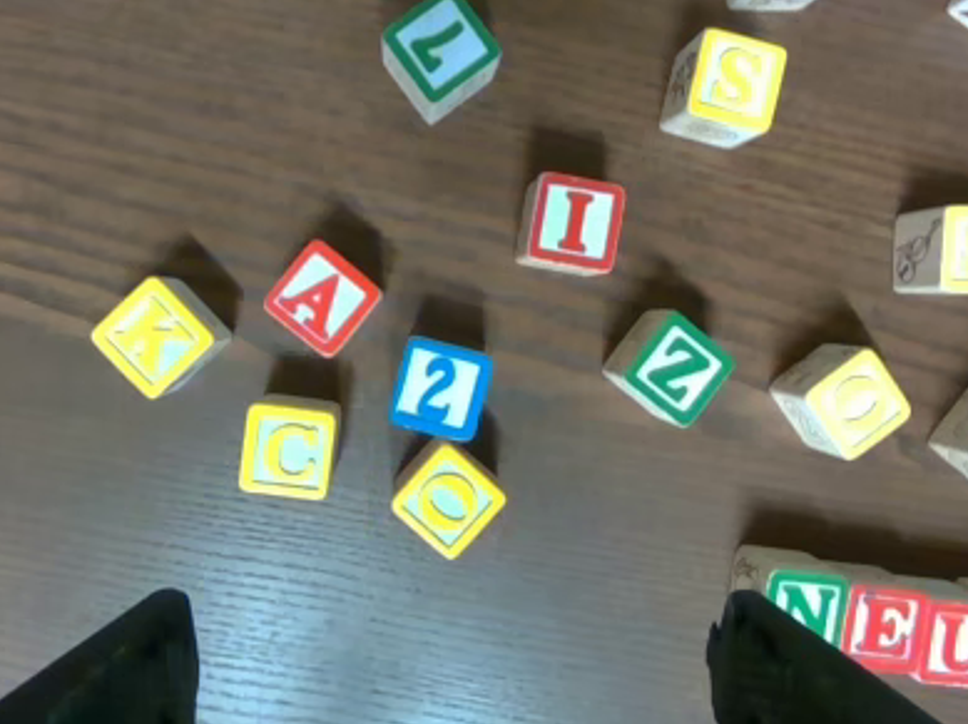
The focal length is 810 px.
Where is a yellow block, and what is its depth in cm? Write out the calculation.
Location: (451, 498)
Edge pixels: (411, 466), (482, 529)
Size in the image = √((482 − 411)² + (529 − 466)²) = 95 px
Physical size ≈ 3.2 cm
Distance from the camera = focal length × physical size / size in the image = 810 × 3.2 / 95 = 27.3 cm
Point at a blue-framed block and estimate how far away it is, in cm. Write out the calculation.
Location: (429, 421)
Edge pixels: (428, 435), (452, 346)
Size in the image = √((452 − 428)² + (435 − 346)²) = 92 px
Physical size ≈ 3.1 cm
Distance from the camera = focal length × physical size / size in the image = 810 × 3.1 / 92 = 27.3 cm
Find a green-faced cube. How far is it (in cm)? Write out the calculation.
Location: (439, 48)
Edge pixels: (410, 13), (470, 96)
Size in the image = √((470 − 410)² + (96 − 13)²) = 102 px
Physical size ≈ 3.3 cm
Distance from the camera = focal length × physical size / size in the image = 810 × 3.3 / 102 = 26.2 cm
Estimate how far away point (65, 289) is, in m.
0.294
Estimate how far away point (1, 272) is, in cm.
29.2
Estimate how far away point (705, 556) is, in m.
0.314
